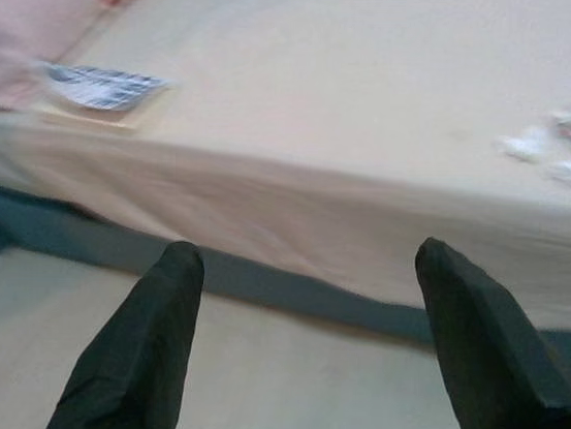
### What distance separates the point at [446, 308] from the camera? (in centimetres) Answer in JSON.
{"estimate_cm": 9.0}

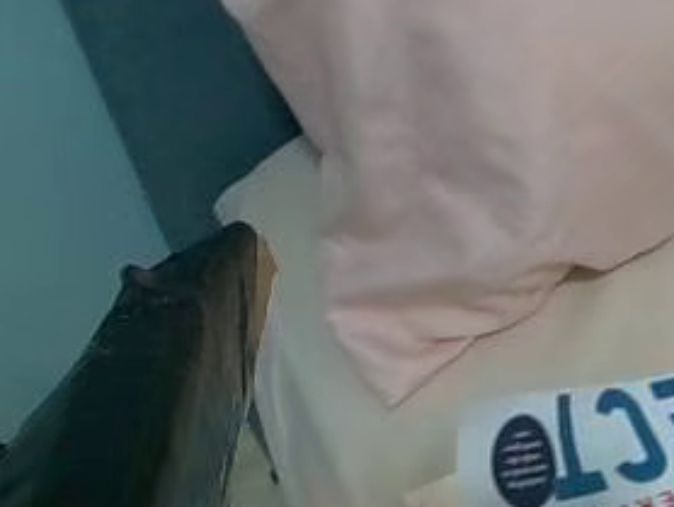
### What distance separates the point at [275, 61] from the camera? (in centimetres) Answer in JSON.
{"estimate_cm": 48.2}

